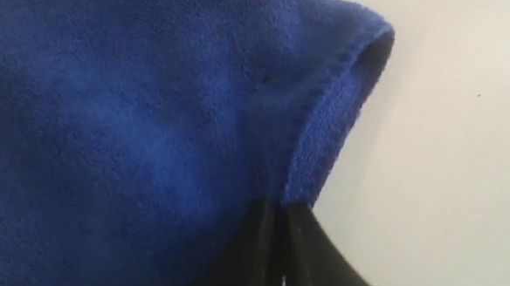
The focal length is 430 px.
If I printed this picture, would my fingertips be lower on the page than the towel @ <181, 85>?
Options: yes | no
yes
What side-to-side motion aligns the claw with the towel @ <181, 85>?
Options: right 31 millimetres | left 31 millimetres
left 31 millimetres
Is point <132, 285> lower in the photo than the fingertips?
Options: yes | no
yes
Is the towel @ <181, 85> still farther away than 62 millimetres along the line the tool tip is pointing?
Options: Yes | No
No
